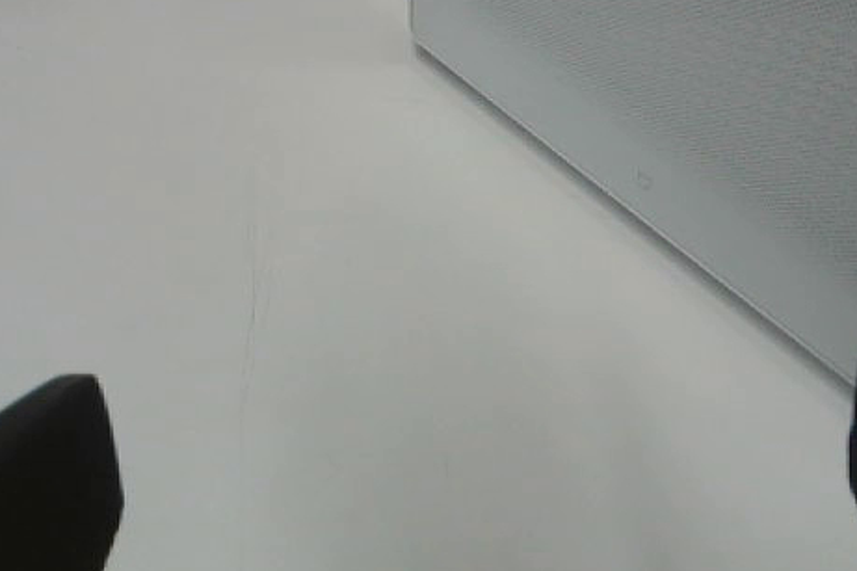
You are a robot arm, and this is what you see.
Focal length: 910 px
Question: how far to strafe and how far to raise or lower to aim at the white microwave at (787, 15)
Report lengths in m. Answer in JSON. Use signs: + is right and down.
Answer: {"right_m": 0.109, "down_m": -0.017}

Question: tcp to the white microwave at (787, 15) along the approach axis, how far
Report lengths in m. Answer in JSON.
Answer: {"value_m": 0.225}

